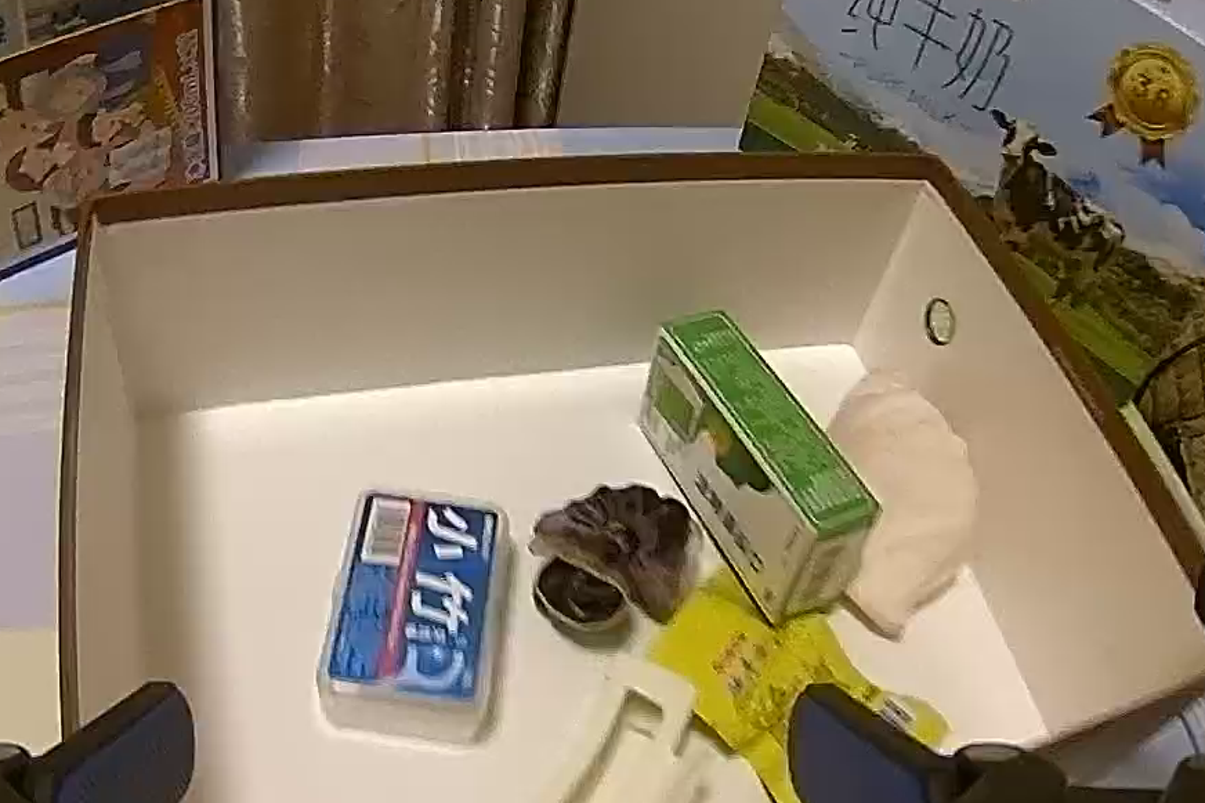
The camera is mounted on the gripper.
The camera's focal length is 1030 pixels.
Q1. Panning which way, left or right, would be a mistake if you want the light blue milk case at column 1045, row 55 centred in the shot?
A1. left

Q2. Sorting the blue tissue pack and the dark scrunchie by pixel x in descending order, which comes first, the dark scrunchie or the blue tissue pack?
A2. the dark scrunchie

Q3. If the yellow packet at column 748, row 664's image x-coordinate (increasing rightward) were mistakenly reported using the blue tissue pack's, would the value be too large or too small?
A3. too small

